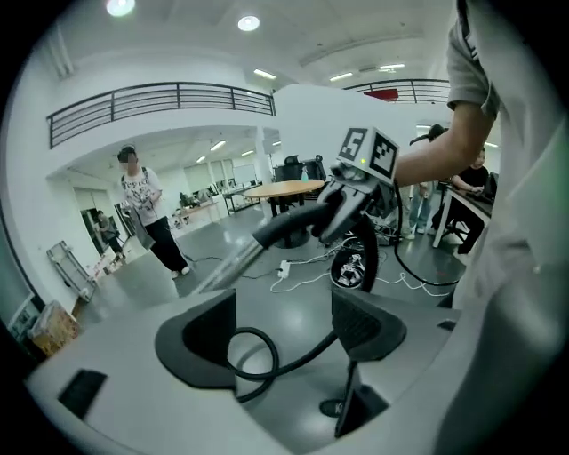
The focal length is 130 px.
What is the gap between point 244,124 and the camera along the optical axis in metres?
3.286

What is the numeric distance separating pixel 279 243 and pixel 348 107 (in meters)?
3.748

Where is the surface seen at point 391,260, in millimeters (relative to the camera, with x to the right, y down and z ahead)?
(1138, 384, 1190)

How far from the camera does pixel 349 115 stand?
266.1 centimetres

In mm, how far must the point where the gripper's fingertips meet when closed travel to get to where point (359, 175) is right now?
184

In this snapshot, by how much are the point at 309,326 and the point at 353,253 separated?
30.43 inches

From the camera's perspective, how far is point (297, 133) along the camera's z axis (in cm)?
376.3

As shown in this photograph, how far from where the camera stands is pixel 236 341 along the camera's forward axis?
73.7cm

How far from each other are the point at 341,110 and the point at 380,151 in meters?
4.082

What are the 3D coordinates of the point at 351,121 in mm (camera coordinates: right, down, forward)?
(1699, -2649, 2715)

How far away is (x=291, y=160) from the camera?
242.5 centimetres

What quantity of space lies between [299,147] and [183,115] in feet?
10.824

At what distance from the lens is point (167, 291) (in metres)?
1.186

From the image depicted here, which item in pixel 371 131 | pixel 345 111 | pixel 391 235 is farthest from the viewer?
pixel 345 111

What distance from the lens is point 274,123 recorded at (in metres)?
4.020

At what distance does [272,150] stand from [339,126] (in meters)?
1.945

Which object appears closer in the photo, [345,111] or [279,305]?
[279,305]

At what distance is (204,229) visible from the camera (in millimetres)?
2870

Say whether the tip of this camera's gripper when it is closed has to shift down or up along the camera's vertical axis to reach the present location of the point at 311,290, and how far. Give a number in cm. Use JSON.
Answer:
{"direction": "down", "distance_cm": 51.3}

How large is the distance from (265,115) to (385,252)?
4946mm

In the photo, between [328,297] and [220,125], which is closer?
[328,297]

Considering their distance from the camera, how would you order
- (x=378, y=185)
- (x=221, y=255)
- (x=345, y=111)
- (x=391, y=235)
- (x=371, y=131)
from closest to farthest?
(x=371, y=131), (x=378, y=185), (x=391, y=235), (x=221, y=255), (x=345, y=111)

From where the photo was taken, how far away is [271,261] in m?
1.531

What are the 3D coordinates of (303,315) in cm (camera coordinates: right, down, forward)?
(13.8, 67.6, 88.1)

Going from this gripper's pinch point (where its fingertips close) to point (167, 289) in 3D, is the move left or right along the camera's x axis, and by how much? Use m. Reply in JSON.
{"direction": "left", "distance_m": 1.423}

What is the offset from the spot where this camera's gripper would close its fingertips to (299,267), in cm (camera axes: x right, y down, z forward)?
(14.1, 39.8, 125.6)

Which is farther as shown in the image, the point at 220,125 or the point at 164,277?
the point at 220,125
